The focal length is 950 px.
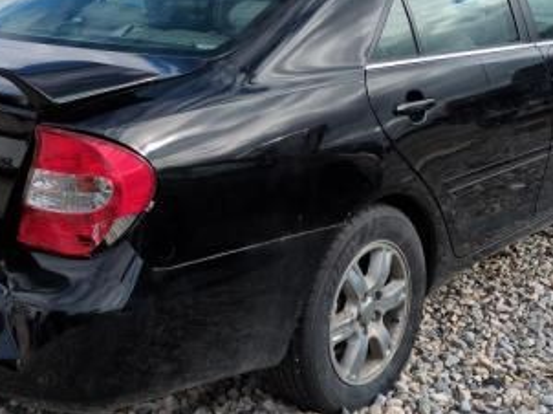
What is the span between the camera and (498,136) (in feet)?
12.0

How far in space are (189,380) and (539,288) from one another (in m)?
2.23

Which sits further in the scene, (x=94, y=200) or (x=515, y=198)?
(x=515, y=198)

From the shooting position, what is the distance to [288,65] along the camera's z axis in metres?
2.86

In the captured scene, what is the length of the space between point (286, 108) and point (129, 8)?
0.81 metres

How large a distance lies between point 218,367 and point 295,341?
0.33 m

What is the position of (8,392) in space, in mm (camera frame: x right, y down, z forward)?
(-712, 493, 2483)

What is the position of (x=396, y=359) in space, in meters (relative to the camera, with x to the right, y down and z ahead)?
(0.42, 0.54, 3.41)

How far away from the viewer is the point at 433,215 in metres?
3.39

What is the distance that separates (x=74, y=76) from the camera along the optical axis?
96.8 inches

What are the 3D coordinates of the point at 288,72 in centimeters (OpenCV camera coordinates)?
(3, -40, 285)

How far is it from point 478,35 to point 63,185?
1946 millimetres

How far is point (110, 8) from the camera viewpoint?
10.7ft

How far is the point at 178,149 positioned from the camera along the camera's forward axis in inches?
97.5

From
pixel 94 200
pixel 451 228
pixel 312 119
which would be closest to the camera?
pixel 94 200

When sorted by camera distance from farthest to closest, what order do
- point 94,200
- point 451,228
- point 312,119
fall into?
point 451,228
point 312,119
point 94,200

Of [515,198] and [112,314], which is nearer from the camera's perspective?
[112,314]

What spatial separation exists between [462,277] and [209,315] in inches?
84.1

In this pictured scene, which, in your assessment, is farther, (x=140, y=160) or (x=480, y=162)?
(x=480, y=162)

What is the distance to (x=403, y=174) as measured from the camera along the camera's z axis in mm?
3157

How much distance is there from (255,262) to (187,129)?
44cm

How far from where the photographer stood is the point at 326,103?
2.89 metres

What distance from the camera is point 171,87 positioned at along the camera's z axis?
8.50 ft
